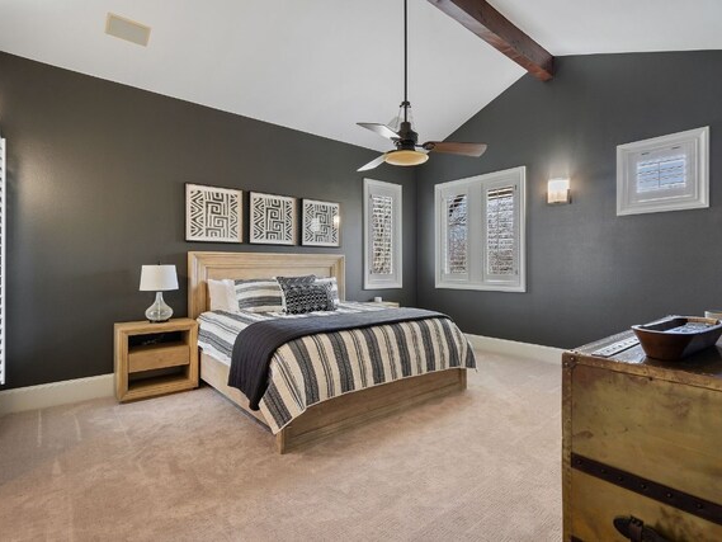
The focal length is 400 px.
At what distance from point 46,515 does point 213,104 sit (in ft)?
12.3

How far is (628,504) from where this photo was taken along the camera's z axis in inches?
41.8

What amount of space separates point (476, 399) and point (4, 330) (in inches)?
153

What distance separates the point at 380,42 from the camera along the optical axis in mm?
3890

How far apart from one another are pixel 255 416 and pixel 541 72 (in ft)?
14.7

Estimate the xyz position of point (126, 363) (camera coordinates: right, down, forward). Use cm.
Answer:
(-198, 78, 346)

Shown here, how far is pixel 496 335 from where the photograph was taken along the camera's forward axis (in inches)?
203

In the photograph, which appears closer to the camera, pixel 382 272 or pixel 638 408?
pixel 638 408

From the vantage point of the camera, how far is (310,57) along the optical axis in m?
3.93

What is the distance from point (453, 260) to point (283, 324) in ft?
11.0

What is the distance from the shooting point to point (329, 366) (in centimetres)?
270

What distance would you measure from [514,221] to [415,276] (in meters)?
1.86

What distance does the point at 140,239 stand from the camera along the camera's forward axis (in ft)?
12.9

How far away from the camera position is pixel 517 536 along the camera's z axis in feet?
5.65

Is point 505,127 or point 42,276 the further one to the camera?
point 505,127

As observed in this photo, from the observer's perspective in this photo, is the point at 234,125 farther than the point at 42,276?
Yes

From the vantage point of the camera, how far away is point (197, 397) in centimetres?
359

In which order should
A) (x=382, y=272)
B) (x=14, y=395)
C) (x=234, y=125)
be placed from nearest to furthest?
(x=14, y=395)
(x=234, y=125)
(x=382, y=272)

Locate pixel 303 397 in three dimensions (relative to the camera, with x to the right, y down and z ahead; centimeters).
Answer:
(-36, 80, 252)

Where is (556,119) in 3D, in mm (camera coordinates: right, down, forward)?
(2234, -1723, 4461)

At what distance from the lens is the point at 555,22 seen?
3622 mm

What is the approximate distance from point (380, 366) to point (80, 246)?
2.85 metres

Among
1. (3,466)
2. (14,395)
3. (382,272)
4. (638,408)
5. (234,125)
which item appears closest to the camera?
(638,408)
